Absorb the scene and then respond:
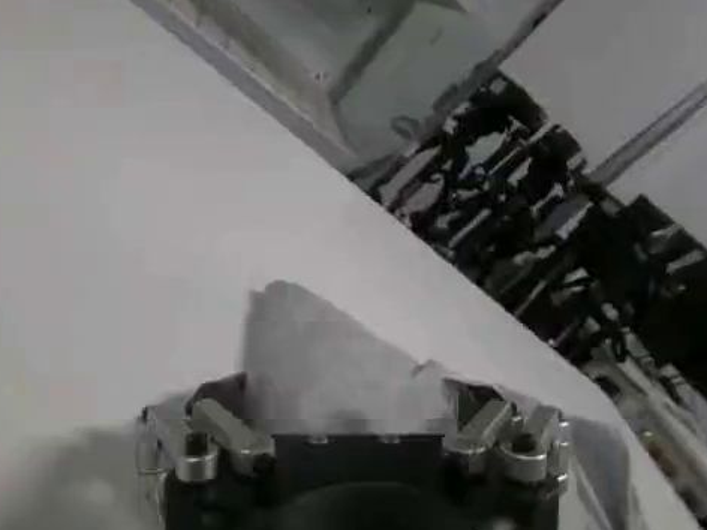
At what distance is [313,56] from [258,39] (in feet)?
0.792

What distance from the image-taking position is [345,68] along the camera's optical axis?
122.7 cm

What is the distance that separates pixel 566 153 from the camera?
4.200ft

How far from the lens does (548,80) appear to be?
166.1cm

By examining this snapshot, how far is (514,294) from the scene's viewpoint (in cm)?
149.2

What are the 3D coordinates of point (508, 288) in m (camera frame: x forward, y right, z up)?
(1.493, 0.452, -0.069)

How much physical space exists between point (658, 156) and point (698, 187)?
294mm

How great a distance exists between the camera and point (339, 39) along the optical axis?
3.960 feet

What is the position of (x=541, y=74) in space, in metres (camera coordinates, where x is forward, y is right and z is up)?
(1.638, 0.600, 0.613)

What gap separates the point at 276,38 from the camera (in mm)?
1155

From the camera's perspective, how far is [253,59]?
842 millimetres

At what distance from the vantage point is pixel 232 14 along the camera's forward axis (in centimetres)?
95.5

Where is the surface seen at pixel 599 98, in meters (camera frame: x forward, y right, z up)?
(1.751, 0.835, 0.569)

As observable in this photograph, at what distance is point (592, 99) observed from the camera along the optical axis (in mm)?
1749
